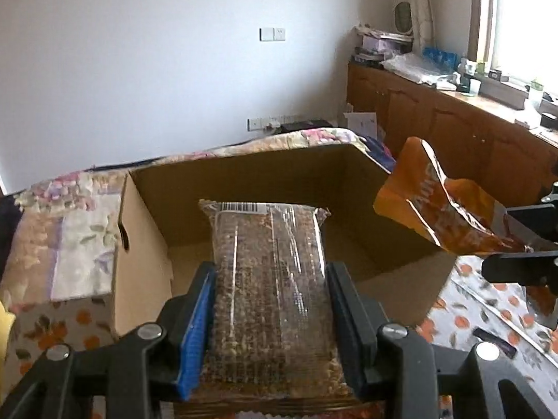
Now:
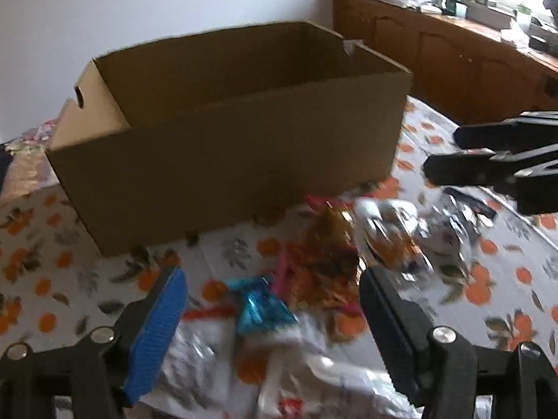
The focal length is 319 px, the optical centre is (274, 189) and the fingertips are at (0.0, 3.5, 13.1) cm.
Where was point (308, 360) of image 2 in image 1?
out of view
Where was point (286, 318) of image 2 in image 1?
out of view
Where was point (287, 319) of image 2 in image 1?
out of view
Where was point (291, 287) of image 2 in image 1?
out of view
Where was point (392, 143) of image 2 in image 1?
[431, 300]
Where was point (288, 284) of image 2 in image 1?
out of view
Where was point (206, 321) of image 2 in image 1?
out of view
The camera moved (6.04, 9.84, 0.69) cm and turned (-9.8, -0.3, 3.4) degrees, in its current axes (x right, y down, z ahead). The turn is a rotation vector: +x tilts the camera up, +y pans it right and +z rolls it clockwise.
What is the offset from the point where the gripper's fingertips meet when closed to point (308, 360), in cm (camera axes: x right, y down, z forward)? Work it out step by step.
Same point in image 1: out of view, so can't triangulate
Estimated depth ≈ 18.5 cm
Right of the camera ≈ 2.2 cm
Down from the camera ≈ 11.1 cm
Offset = (right, down, depth) - fingertips = (2.2, 11.1, 18.5) - (0.0, 3.5, 13.1) = (2.2, 7.6, 5.4) cm
Is that point where the fingertips would close? no
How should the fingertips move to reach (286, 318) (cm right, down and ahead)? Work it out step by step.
Same point in image 1: out of view, so can't triangulate
Estimated depth ≈ 19.6 cm
Right of the camera ≈ 0.8 cm
Down from the camera ≈ 8.4 cm
Offset = (right, down, depth) - fingertips = (0.8, 8.4, 19.6) - (0.0, 3.5, 13.1) = (0.8, 4.9, 6.5) cm
Is that point where the fingertips would close? no
